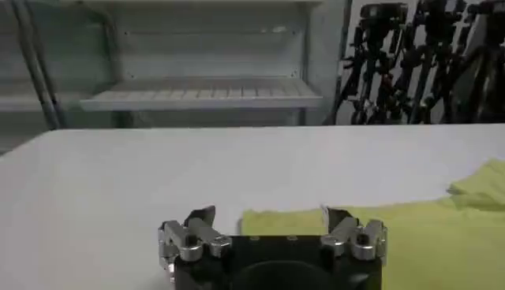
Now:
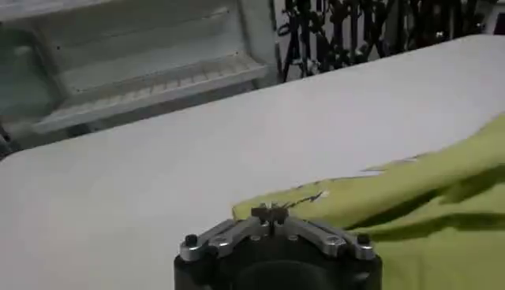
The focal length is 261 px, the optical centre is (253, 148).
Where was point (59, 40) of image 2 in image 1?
[128, 27]
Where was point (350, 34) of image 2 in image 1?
[418, 83]
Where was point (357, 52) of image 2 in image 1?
[421, 103]
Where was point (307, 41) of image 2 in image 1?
[370, 81]
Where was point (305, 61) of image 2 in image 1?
[363, 101]
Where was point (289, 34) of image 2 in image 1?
[351, 68]
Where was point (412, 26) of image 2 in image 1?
[491, 88]
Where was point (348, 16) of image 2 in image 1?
[420, 64]
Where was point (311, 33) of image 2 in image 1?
[376, 74]
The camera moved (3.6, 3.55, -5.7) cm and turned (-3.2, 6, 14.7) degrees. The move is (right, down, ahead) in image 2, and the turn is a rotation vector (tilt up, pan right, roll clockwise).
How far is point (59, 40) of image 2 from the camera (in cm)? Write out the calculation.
In image 1: (128, 27)
Lens distortion: small
Corrected for the turn = (128, 27) rotated by (3.2, -6, -14.7) degrees = (57, 43)
Parallax in y = 43 - 40 = 3 px, too small to triangulate
Depth by eye ~ 113.0 cm
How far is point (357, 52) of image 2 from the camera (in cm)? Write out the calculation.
In image 1: (421, 103)
Lens distortion: small
Corrected for the turn = (421, 103) rotated by (3.2, -6, -14.7) degrees = (369, 55)
Parallax in x = 369 - 357 = 12 px
Pixels from centre = 369 - 253 = 116 px
Depth = (focal length * move right - pixels from centre * move ahead) / parallax = (261 * 3.6 - 116 * (-5.7)) / 12 = (939.6 - (-661.2)) / 12 = 1600.8 / 12 = 133.4 cm
